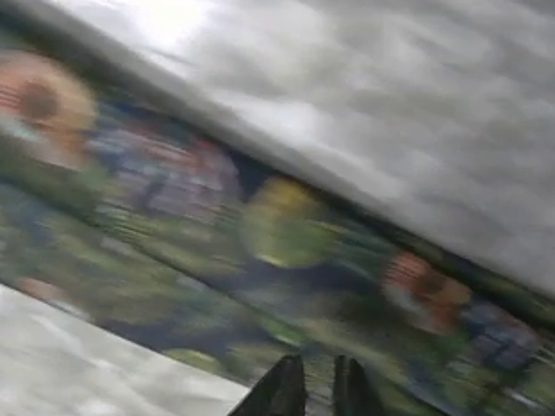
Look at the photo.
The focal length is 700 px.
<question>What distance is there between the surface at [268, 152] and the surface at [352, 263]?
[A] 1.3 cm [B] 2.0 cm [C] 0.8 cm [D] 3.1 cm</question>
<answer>[D] 3.1 cm</answer>
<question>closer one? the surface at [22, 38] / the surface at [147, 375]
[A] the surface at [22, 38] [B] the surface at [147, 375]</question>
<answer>[A] the surface at [22, 38]</answer>
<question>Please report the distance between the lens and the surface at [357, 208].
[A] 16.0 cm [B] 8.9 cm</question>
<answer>[A] 16.0 cm</answer>
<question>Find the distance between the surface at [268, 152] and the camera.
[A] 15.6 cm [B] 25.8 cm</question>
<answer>[A] 15.6 cm</answer>
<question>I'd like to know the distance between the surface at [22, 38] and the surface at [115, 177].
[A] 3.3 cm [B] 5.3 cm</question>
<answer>[A] 3.3 cm</answer>
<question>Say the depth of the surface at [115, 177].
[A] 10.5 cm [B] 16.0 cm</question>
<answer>[B] 16.0 cm</answer>
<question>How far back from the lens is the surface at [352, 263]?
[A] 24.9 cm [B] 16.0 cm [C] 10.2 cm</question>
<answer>[B] 16.0 cm</answer>
